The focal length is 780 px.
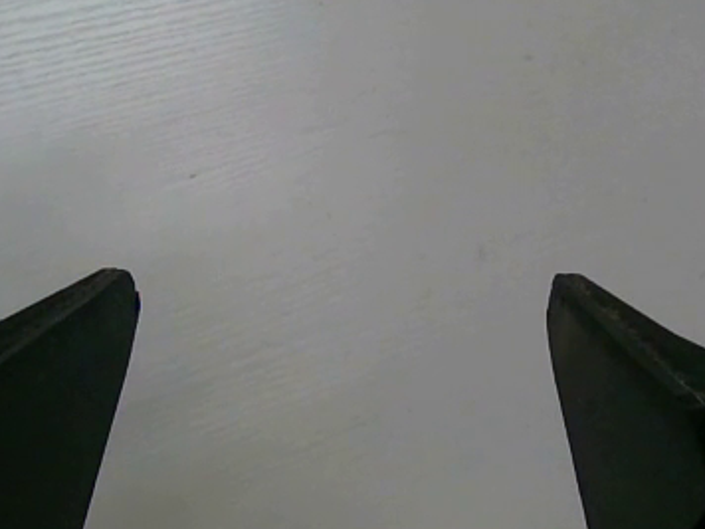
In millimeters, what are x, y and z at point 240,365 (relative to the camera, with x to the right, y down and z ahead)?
(-58, 52, 409)

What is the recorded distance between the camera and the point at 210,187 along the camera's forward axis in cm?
39.8

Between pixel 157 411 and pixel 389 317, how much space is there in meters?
0.132

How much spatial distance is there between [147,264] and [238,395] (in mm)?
83

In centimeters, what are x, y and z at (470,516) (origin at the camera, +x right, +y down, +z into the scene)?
(6.9, 14.6, 46.4)

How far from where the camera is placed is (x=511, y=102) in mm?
457

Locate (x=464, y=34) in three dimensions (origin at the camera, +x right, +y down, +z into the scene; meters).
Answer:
(0.065, -0.134, 0.444)

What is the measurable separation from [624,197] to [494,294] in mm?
112

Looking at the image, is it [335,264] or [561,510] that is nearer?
[335,264]

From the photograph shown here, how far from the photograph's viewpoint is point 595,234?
48.4 centimetres

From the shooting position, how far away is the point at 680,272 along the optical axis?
510 millimetres

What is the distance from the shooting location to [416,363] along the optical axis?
0.446 meters

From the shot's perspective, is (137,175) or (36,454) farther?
(137,175)

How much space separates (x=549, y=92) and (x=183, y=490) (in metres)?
0.307

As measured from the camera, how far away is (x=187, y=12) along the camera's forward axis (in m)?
0.387

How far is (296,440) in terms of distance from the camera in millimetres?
423

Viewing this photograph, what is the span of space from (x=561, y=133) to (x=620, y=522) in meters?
0.389

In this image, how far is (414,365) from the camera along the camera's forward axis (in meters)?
0.445

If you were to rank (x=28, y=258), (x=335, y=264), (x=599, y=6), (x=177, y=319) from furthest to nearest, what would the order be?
(x=599, y=6) → (x=335, y=264) → (x=177, y=319) → (x=28, y=258)

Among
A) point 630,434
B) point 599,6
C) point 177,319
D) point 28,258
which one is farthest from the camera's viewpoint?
point 599,6

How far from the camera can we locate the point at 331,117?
41.8 cm

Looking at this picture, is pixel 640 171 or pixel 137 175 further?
pixel 640 171

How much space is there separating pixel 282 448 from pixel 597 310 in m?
0.323
